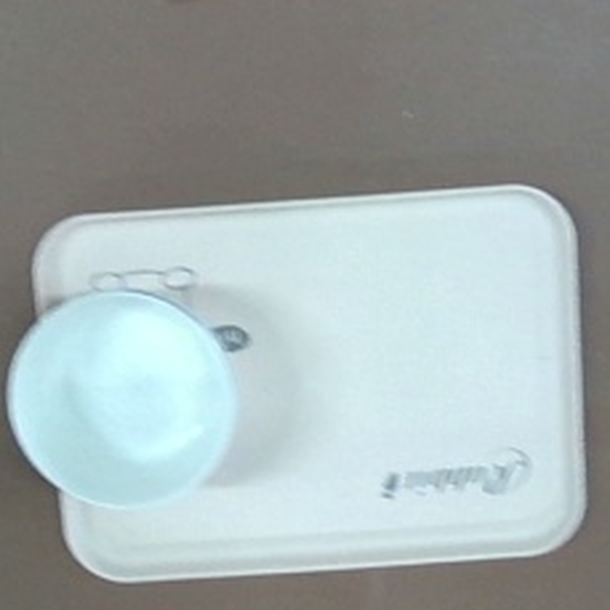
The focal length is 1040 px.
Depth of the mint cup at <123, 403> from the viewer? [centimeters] about 58.9 centimeters
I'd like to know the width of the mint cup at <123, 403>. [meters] about 0.123 meters
